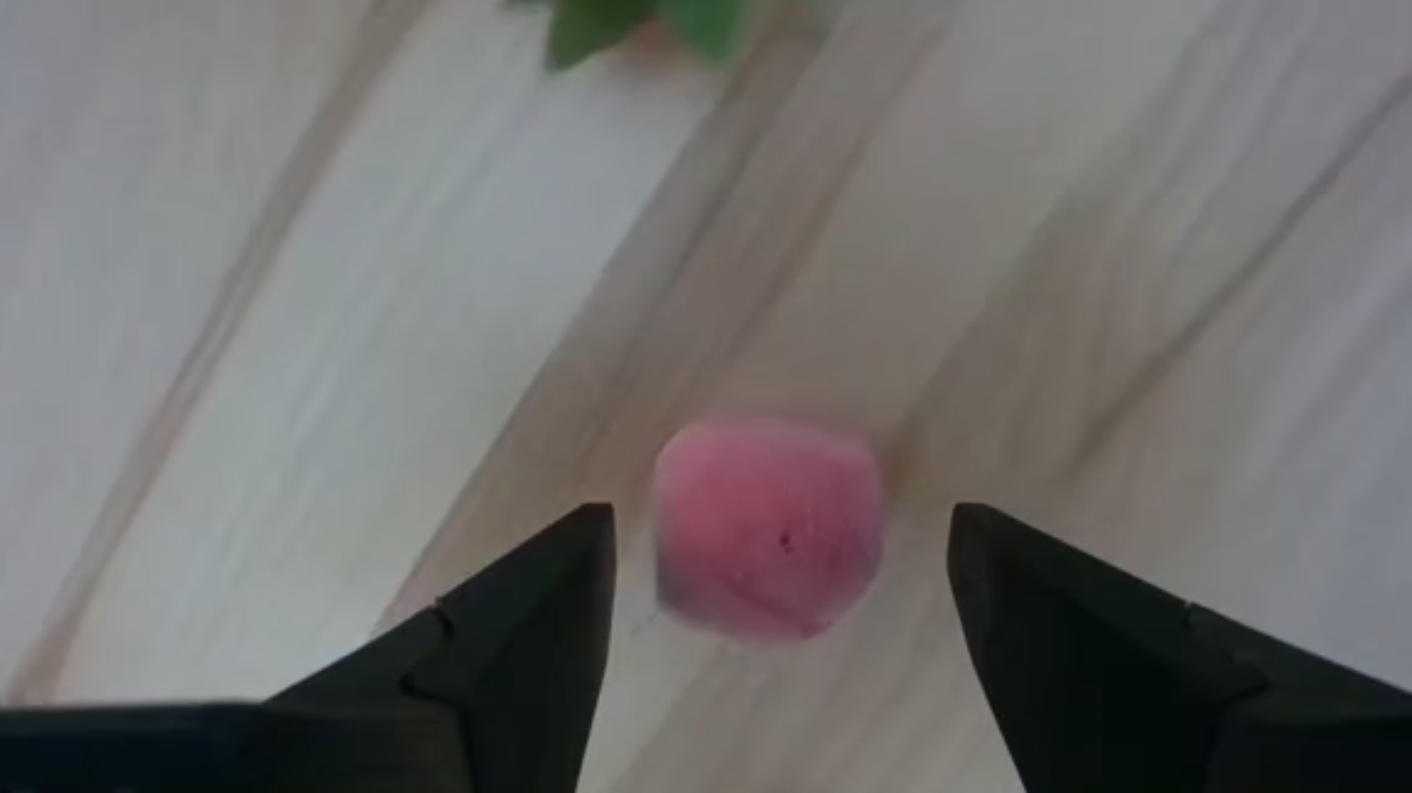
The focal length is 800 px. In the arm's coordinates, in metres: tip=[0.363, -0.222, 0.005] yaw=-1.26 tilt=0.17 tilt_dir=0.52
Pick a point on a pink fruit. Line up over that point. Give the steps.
Pink fruit: at (767, 529)
Spot straight below the gripper: (789, 546)
Error right in the picture ≈ -0.003 m
Error up in the picture ≈ 0.005 m
Picture right, in the arm's axes = (cos(yaw), sin(yaw)) = (cos(-1.26), sin(-1.26)) = (0.306, -0.952)
Picture up, in the arm's axes = (-sin(yaw), cos(yaw)) = (0.952, 0.306)
Move = error right × picture right + error up × picture up = -0.003 × (0.306, -0.952) + 0.005 × (0.952, 0.306) = (0.004, 0.004) m
Target = tip + move = (0.363, -0.222) + (0.004, 0.004) = (0.367, -0.218) m
Length of the move = √(0.004² + 0.004²) = 0.006 m
Lined up already (within 0.02 m)? 0.006 < 0.02, so yes
